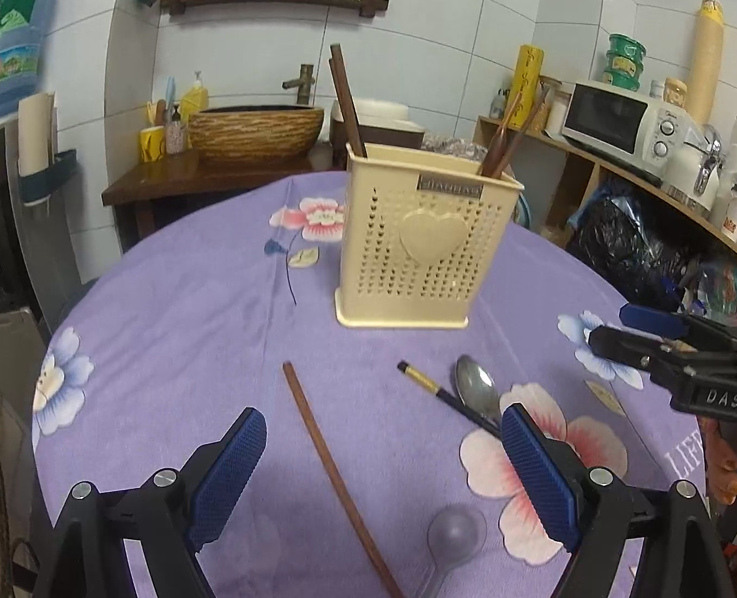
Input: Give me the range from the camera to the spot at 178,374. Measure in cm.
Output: It's about 23.2 centimetres away.
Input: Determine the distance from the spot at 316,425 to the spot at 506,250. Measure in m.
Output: About 0.427 metres, straight-line.
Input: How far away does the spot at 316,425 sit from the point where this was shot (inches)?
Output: I'd say 8.6 inches.
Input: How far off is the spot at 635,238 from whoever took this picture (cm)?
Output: Estimated at 65.6 centimetres.
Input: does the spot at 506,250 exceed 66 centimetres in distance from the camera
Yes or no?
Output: no
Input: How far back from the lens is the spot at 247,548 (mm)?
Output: Looks like 141 millimetres.
